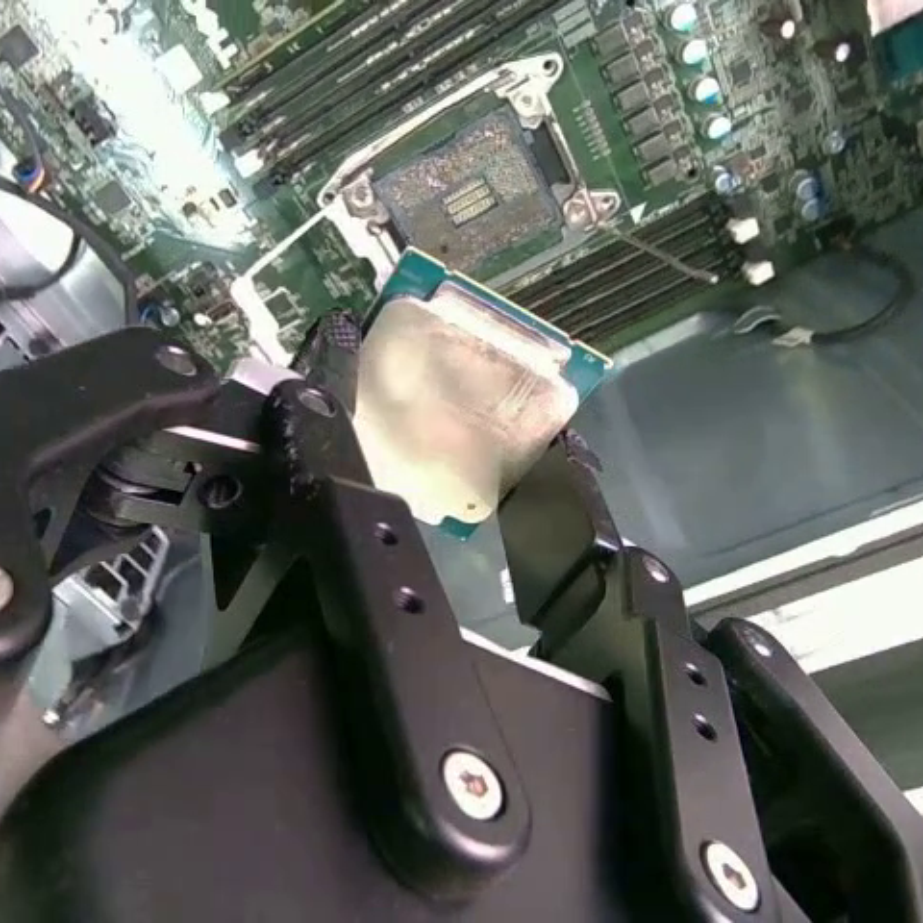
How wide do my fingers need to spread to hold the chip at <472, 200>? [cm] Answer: Close to 5.7 centimeters.
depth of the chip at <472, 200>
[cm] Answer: Depth: 29.5 centimeters.
